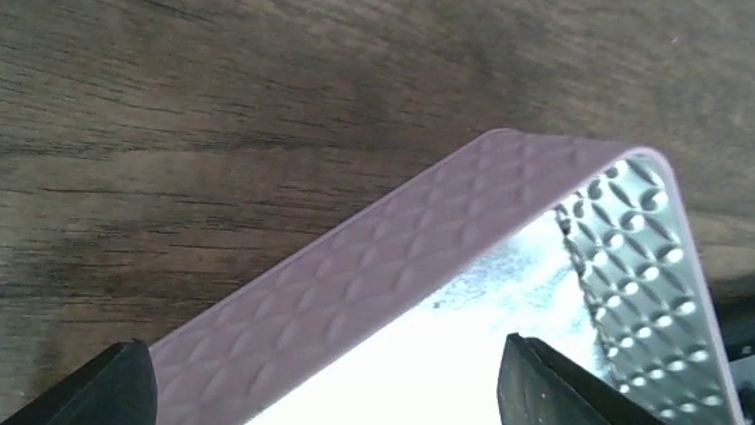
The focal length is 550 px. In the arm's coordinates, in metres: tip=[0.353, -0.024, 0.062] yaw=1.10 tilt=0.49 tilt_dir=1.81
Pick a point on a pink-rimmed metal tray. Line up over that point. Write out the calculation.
Pink-rimmed metal tray: at (336, 382)
Spot straight below the gripper: (299, 338)
Offset right in the image ≈ 0.025 m
Offset up in the image ≈ -0.034 m
Image right, in the arm's axes = (cos(yaw), sin(yaw)) = (cos(1.10), sin(1.10)) = (0.454, 0.891)
Image up, in the arm's axes = (-sin(yaw), cos(yaw)) = (-0.891, 0.454)
Move = offset right × image right + offset up × image up = 0.025 × (0.454, 0.891) + (-0.034) × (-0.891, 0.454) = (0.042, 0.007) m
New position = tip + move = (0.353, -0.024) + (0.042, 0.007) = (0.395, -0.017) m
Length of the move = √(0.042² + 0.007²) = 0.043 m
Already lined up (within 0.02 m)? 0.043 ≥ 0.02, so no
